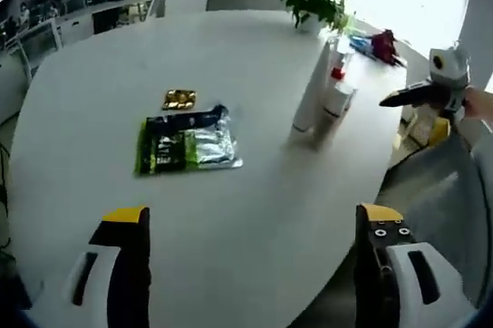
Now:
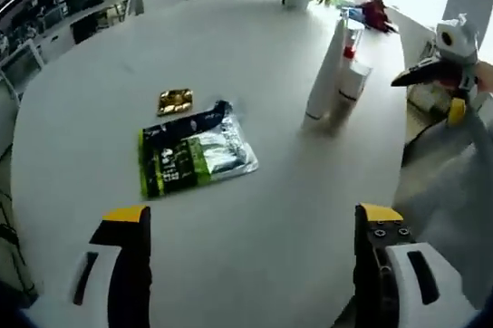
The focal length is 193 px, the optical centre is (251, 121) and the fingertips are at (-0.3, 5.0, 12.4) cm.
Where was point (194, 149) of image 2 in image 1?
[188, 141]
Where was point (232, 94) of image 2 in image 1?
[231, 101]
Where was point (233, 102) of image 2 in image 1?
[230, 108]
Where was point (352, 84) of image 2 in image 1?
[336, 102]
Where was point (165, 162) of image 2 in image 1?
[160, 147]
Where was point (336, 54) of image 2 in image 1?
[322, 73]
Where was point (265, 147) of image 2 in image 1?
[251, 149]
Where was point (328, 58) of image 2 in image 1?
[314, 76]
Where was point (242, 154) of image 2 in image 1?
[229, 151]
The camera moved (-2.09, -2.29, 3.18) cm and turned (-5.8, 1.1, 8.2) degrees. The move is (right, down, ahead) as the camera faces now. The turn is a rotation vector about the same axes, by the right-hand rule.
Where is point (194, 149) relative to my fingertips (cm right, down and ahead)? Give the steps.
Match in image 1: (188, 141)
Lens distortion: small
Without the rotation = (188, 141) rotated by (5.8, -1.1, -8.2) degrees = (186, 131)
Shift in y = 131 - 149 = -18 px
Pixels from centre = 131 - 121 = 10 px
Depth = (focal length * move down - pixels from centre * move ahead) / shift = (193 * (-2.29) - 10 * 3.18) / (-18) = (-441.97 - 31.8) / (-18) = -473.77 / (-18) = 26.3 cm
Right of the camera ~ -8.1 cm
Down from the camera ~ 4.0 cm
From the fingertips = (right, down, depth) - fingertips = (-8.1, 4.0, 26.3) - (-0.3, 5.0, 12.4) = (-7.8, -1.0, 13.9) cm
Between the fingers? no
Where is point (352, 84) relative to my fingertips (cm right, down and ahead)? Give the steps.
Match in image 1: (336, 102)
Lens distortion: too large to triangulate
Estimated depth ~ 21.9 cm
Right of the camera ~ 12.9 cm
Down from the camera ~ -4.7 cm
From the fingertips = (right, down, depth) - fingertips = (12.9, -4.7, 21.9) - (-0.3, 5.0, 12.4) = (13.2, -9.7, 9.5) cm
Between the fingers? no
